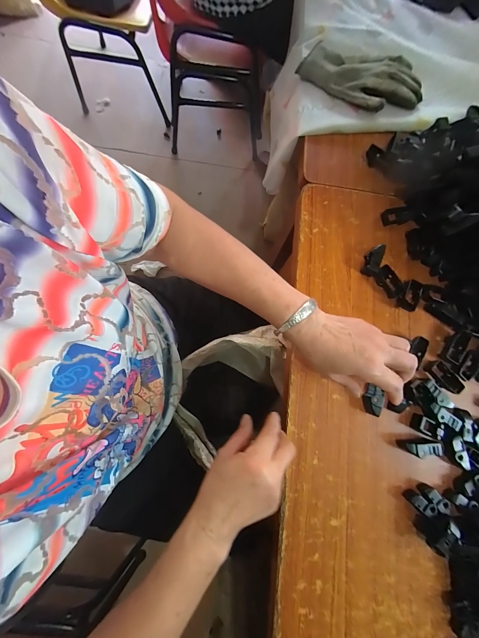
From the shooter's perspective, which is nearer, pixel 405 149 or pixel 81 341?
pixel 81 341

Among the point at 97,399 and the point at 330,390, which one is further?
the point at 330,390

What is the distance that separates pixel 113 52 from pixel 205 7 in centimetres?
39.3

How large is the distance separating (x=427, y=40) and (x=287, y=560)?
88.8 cm

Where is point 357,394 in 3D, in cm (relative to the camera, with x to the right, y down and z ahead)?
(15.3, 9.7, 32.6)

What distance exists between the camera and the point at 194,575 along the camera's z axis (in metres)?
0.24

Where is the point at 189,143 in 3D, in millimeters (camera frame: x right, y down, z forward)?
(-211, -737, 1063)

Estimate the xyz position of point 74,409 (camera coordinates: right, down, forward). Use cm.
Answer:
(-15.0, 8.3, 23.1)

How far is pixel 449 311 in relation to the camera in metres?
0.37

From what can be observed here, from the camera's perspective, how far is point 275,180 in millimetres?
523

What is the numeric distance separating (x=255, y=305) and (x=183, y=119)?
983 millimetres

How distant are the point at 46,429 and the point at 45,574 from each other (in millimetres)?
117

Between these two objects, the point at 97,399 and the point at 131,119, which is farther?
the point at 131,119

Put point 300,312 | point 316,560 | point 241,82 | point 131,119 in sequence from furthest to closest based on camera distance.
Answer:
point 131,119 → point 241,82 → point 316,560 → point 300,312

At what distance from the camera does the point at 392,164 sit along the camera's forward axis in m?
0.41

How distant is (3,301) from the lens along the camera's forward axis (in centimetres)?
15.8

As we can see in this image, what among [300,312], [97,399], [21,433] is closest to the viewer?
[21,433]

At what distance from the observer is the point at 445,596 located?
0.33m

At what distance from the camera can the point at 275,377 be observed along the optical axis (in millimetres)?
481

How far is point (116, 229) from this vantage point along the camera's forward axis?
0.726 feet

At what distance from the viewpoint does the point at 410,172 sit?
40.1 cm

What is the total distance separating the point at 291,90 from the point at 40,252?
0.53 metres

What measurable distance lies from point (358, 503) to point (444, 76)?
2.389 ft
